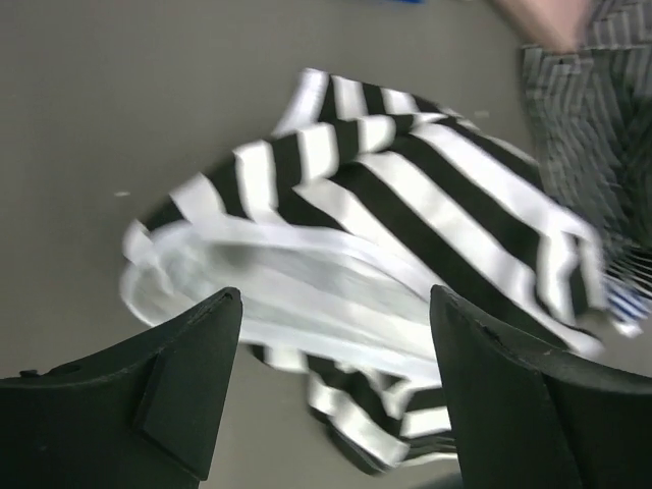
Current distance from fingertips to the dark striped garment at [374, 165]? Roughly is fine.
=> about 11cm
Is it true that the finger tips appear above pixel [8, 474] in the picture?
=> yes
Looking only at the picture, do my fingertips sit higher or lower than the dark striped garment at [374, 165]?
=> lower
